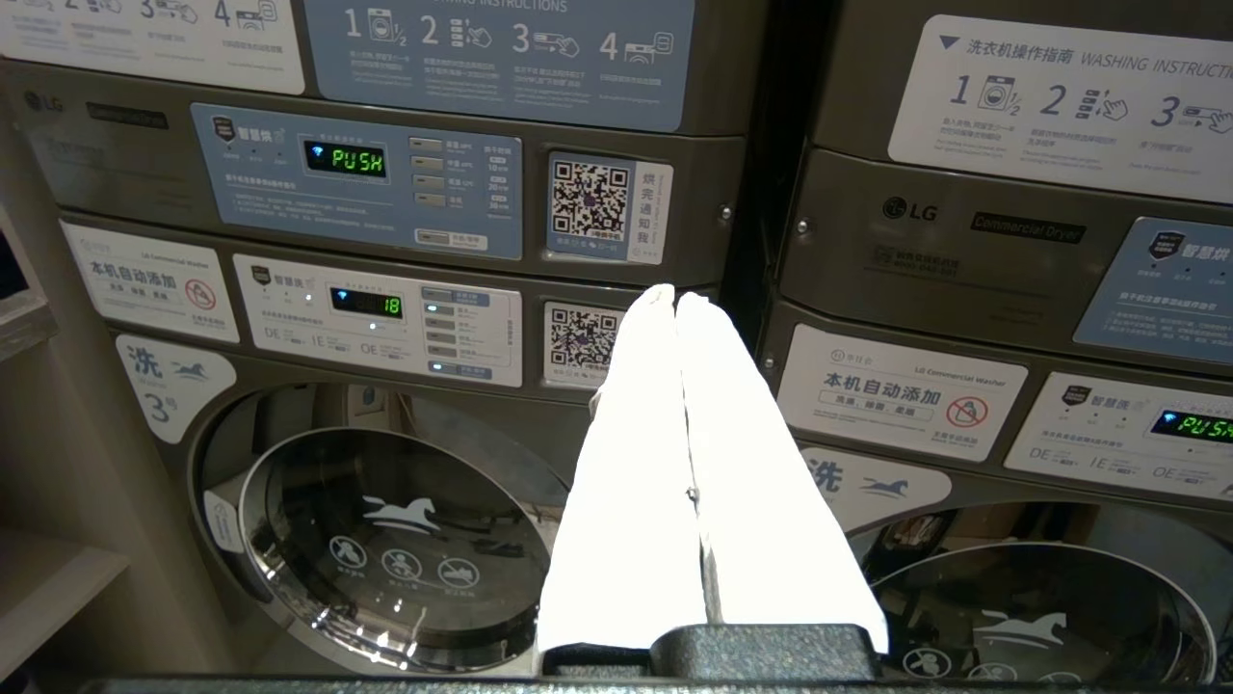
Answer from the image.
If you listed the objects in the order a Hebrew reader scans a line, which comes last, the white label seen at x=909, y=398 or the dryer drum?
the dryer drum
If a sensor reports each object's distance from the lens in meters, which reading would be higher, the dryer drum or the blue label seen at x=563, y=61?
the dryer drum
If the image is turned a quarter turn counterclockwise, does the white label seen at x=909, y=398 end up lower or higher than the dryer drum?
higher
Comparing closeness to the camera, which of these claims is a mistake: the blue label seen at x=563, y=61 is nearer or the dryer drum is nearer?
the dryer drum is nearer
